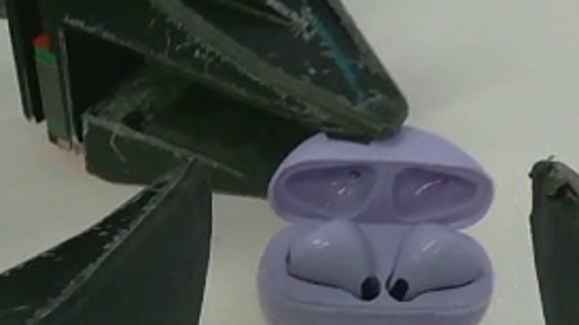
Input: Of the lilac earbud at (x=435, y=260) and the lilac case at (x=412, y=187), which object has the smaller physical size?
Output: lilac earbud
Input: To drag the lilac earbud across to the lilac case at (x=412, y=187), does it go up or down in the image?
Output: up
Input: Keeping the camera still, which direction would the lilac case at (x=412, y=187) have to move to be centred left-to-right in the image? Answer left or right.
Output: left
